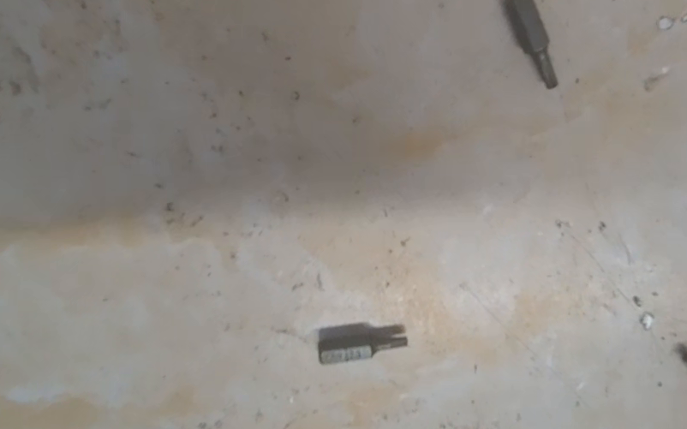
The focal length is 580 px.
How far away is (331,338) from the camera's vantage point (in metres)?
0.168

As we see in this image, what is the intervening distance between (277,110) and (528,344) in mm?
94

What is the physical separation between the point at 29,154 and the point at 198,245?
48 millimetres

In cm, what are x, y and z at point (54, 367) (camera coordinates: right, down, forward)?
(-7.9, 3.8, 17.0)

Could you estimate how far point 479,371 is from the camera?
0.566 feet

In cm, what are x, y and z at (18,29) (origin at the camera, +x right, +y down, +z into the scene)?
(-8.0, -4.3, 14.1)

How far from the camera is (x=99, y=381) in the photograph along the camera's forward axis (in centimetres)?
17.1

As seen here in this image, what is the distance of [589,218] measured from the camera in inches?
6.24

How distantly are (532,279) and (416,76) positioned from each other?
63 mm

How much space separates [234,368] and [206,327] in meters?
0.014

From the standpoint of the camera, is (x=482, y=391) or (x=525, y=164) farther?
(x=482, y=391)

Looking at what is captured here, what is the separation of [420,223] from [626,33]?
0.234 ft

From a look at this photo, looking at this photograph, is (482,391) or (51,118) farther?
(482,391)

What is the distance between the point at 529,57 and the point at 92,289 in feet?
0.426

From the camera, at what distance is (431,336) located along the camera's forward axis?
0.169 m

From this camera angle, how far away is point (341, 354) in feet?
0.550

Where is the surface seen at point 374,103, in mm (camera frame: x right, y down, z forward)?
(9, -28, 147)

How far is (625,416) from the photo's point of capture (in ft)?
0.585

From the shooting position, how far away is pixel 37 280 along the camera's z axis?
16.1cm

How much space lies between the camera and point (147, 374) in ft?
0.561
